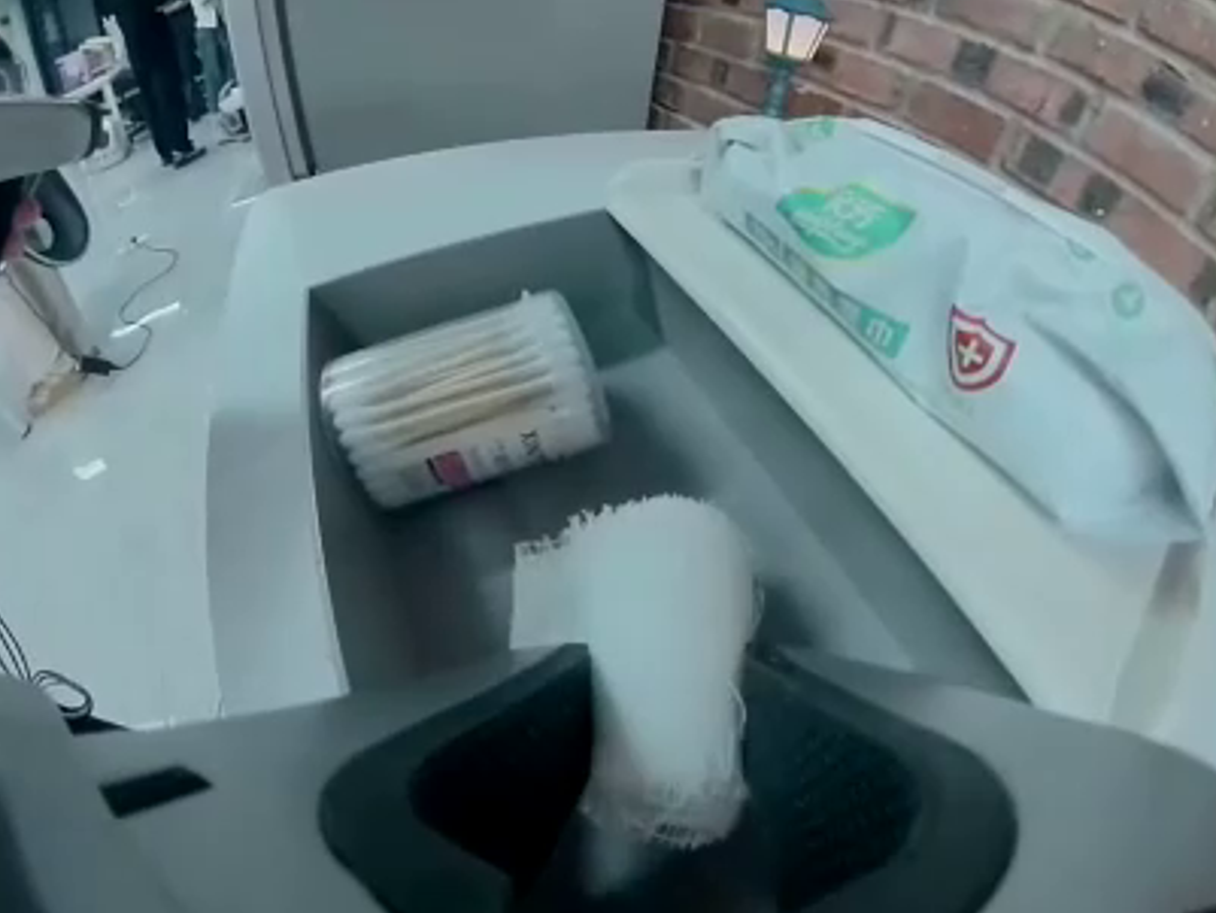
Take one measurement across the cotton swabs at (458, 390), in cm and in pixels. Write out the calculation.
Physical size ≈ 4.9 cm
Opposite edges: (436, 326), (490, 478)
Apparent size = sqrt((490 - 436)^2 + (478 - 326)^2) = 161 px
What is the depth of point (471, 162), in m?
0.363
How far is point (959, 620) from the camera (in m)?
0.096
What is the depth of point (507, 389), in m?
0.128
